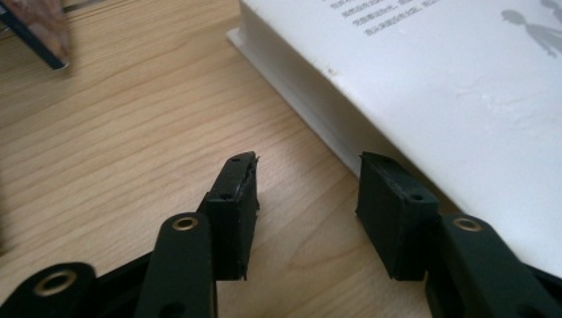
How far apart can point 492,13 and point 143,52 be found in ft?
0.520

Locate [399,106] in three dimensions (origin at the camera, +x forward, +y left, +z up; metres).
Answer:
(0.087, -0.036, 0.016)

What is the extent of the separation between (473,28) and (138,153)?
137mm

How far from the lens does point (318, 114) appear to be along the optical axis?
0.127 metres

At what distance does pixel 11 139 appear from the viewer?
0.123 m

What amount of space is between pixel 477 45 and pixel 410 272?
0.080 m

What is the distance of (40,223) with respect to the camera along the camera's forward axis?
0.344 ft

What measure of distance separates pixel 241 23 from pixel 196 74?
0.034 m

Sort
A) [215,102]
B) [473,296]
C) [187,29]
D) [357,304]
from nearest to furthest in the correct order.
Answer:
1. [473,296]
2. [357,304]
3. [215,102]
4. [187,29]

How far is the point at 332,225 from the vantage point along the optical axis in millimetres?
106

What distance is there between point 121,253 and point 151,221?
0.014m

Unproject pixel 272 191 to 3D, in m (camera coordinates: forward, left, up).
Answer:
(0.113, 0.004, -0.012)

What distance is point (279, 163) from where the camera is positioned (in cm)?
12.0

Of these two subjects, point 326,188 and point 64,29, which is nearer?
point 326,188

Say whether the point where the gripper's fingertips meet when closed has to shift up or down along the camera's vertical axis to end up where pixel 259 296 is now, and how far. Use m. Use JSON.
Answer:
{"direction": "down", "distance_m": 0.037}

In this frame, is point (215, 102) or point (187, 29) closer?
point (215, 102)

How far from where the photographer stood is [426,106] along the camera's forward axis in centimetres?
8.7

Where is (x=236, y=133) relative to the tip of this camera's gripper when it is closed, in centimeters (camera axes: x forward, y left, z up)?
(1.4, 3.0, 1.9)

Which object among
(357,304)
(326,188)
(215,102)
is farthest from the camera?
(215,102)

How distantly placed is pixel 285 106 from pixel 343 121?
0.043 m

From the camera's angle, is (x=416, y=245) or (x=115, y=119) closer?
(x=416, y=245)

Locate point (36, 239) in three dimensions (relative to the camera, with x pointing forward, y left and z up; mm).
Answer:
(102, 88, -28)

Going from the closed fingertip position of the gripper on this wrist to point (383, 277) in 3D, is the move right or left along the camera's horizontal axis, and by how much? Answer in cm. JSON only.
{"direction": "right", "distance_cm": 2.5}

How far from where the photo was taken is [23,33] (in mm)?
117

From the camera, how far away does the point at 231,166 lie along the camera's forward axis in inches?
3.41

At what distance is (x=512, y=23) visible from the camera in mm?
101

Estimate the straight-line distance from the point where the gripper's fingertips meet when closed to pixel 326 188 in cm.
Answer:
0.9
